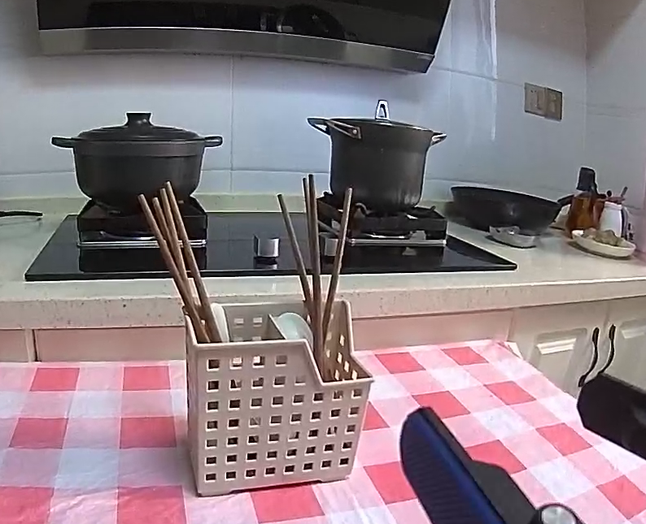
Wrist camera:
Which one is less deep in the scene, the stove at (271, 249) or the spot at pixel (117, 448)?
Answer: the spot at pixel (117, 448)
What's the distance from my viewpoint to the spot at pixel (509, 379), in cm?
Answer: approx. 65.5 cm
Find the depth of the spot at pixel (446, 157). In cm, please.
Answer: approx. 136.6 cm
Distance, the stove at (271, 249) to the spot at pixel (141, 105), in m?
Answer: approx. 0.571 m
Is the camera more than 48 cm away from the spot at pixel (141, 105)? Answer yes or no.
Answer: yes
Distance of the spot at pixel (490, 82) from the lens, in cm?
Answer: approx. 136.0 cm
